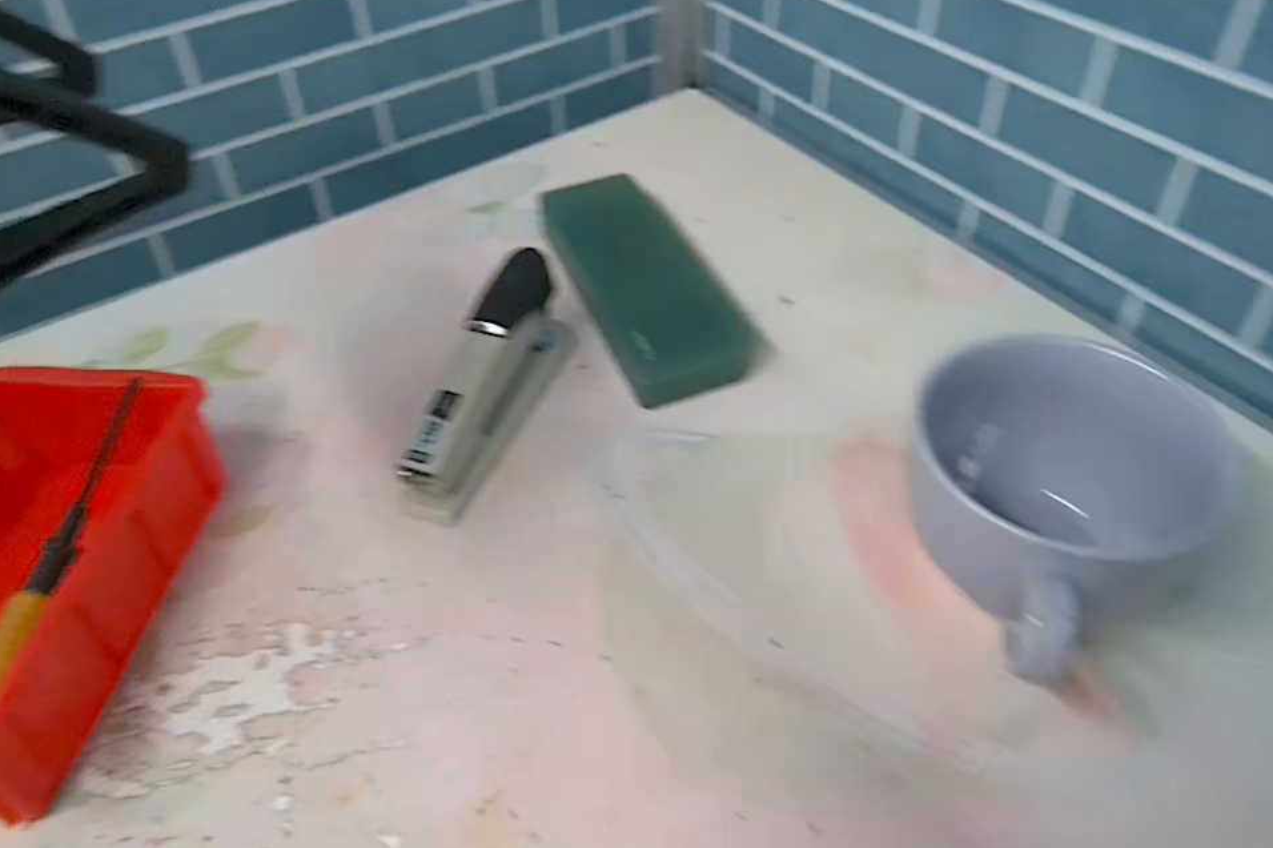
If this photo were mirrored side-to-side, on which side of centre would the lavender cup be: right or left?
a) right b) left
b
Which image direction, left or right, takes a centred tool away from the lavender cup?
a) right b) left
b
